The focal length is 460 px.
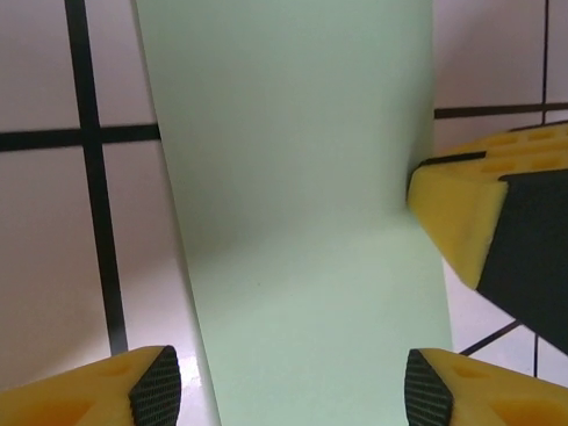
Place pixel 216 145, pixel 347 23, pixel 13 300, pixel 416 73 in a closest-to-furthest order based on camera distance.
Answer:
pixel 13 300
pixel 216 145
pixel 347 23
pixel 416 73

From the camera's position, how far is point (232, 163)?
118 millimetres

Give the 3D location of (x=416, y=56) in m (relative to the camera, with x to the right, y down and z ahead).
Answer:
(0.045, -0.053, 0.154)

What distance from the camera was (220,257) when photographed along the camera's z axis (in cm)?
11.9

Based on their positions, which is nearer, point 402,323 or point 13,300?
point 13,300

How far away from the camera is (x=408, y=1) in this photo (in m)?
0.149

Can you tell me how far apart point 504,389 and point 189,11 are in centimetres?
10.0

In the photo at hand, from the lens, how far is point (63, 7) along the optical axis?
0.298ft

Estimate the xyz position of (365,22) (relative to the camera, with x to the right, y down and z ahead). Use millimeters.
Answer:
(25, -58, 139)

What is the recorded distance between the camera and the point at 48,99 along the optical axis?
9.2 cm

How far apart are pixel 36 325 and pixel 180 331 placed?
0.108ft

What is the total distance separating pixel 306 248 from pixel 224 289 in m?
0.028

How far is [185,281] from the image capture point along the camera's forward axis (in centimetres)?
11.4

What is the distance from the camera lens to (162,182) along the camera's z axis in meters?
0.108

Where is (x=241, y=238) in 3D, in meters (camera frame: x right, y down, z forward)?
(-0.011, 0.007, 0.122)

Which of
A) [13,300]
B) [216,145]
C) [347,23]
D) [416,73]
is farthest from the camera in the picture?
[416,73]

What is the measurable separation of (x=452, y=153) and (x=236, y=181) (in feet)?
0.299

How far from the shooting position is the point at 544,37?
20.3 centimetres

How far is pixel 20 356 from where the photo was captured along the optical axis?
95 millimetres

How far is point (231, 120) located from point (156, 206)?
2.9 cm

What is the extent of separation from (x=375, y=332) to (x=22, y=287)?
0.361ft

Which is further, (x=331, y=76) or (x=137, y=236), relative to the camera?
(x=331, y=76)

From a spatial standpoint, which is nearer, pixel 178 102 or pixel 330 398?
pixel 178 102
